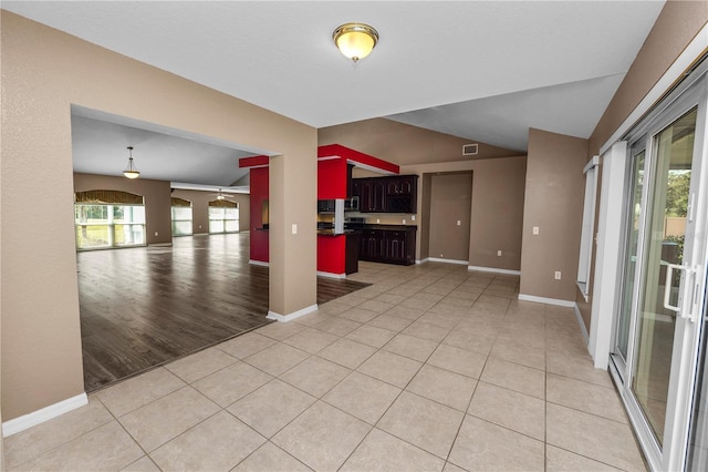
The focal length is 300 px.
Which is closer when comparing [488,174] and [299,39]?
[299,39]

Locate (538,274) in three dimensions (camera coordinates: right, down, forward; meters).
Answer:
(2.94, 0.61, 4.74)

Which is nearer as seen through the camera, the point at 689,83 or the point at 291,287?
the point at 689,83

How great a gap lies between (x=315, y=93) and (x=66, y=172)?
1992 mm

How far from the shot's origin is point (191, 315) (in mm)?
3930

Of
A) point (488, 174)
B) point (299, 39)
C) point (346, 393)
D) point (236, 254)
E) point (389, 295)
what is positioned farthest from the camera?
point (236, 254)

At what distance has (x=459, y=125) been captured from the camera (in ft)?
18.9

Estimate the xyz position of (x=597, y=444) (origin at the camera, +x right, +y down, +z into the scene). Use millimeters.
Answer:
(1480, 1266, 1801)

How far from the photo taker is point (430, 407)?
2.14 meters

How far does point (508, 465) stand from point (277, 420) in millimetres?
1412

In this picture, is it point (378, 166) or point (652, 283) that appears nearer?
point (652, 283)

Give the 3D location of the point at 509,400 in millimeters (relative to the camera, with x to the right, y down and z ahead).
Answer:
(1165, 1232, 2225)

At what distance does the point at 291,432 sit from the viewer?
188 centimetres

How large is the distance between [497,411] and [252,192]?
7221 mm

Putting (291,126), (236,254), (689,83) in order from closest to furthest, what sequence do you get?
(689,83) → (291,126) → (236,254)

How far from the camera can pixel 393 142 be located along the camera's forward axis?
27.4ft

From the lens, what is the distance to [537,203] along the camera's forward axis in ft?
15.3

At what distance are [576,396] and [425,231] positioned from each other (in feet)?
19.4

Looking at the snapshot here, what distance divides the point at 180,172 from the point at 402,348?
11086 mm

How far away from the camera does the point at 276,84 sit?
8.63 ft

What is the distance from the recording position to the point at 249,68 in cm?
233

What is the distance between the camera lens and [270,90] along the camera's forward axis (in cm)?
275

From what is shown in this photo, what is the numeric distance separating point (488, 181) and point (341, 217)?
3575 mm
